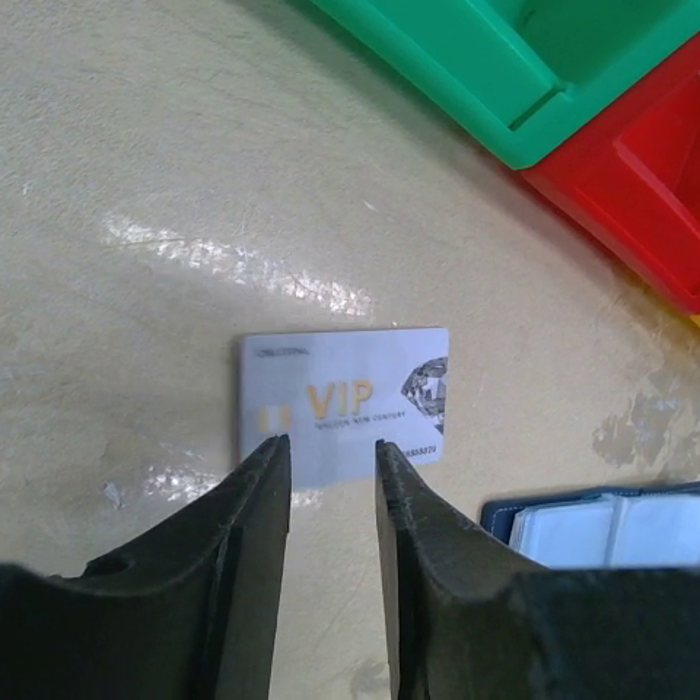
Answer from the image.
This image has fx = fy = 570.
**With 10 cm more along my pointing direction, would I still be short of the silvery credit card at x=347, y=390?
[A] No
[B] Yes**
[A]

